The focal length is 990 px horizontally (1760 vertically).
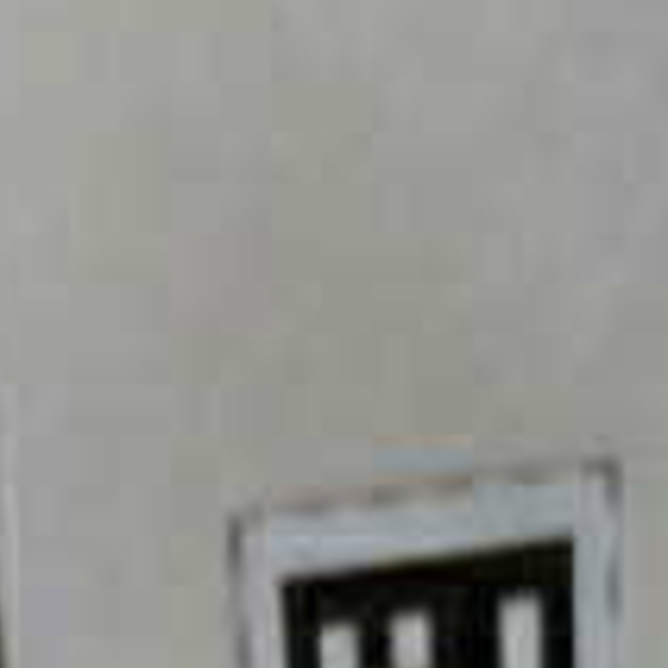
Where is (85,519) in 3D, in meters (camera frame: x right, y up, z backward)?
(-0.016, -0.007, -0.065)

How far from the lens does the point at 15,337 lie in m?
0.06

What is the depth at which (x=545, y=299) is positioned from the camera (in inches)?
2.44

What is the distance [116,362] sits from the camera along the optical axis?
6.3cm

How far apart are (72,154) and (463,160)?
0.02 m

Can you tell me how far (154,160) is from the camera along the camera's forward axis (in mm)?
61

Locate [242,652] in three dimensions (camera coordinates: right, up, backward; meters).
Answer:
(-0.006, -0.012, -0.067)

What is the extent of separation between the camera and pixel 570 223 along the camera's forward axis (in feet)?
0.20

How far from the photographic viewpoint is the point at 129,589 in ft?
0.22

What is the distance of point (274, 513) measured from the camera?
6.5cm

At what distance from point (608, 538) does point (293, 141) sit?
0.083 feet

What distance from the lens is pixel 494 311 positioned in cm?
6.2

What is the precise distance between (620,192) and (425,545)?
1.8 cm

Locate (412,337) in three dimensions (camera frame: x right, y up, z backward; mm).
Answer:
(5, 0, -63)

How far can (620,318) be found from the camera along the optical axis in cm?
6.2

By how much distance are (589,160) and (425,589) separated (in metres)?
0.02
